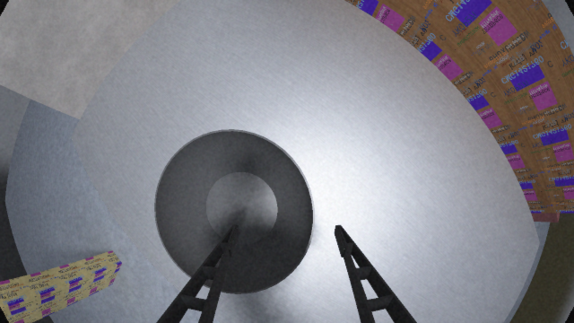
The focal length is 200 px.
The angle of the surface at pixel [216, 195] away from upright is 90°.
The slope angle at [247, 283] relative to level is 74°.
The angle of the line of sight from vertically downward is 7°.
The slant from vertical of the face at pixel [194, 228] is 36°.
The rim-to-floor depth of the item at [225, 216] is 6.1 centimeters.
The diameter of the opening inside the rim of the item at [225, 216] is 15.2 centimeters.
